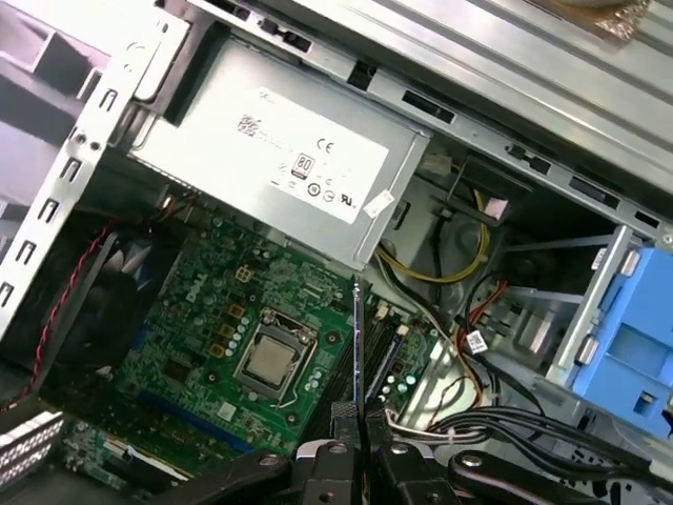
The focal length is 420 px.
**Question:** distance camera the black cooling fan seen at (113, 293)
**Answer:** About 24.0 centimeters

